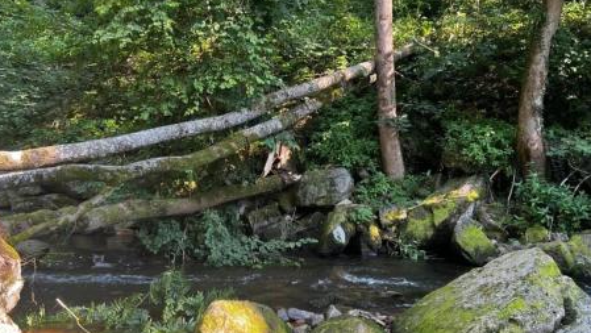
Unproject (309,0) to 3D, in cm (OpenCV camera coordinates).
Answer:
(24, -278, 979)

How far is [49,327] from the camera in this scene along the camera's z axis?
6490 mm

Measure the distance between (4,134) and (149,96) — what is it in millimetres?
6172

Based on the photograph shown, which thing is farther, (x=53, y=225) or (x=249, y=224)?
(x=249, y=224)

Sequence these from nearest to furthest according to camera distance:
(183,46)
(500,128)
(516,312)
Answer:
(516,312)
(183,46)
(500,128)

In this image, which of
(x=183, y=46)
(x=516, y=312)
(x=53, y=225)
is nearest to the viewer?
(x=516, y=312)

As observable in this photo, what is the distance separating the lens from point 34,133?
42.5 feet

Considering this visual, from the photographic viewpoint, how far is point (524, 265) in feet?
19.2

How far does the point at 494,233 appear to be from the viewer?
30.2 ft

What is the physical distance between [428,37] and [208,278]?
739 centimetres

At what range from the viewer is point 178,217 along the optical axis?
9510 millimetres

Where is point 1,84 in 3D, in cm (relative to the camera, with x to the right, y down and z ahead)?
(-691, -193, 1433)

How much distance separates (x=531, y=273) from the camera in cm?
568

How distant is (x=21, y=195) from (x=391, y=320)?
9182 mm

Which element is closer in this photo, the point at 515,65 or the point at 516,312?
the point at 516,312

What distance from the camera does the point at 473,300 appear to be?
5.49m

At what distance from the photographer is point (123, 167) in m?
7.11

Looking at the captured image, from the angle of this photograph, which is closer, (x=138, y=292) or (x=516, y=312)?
(x=516, y=312)

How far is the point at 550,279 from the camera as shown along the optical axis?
566 centimetres

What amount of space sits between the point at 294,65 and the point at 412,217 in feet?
13.6

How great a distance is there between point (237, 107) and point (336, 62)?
365 centimetres

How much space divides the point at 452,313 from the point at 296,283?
3229 millimetres

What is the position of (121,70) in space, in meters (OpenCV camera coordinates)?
(-3.09, -1.72, 10.66)
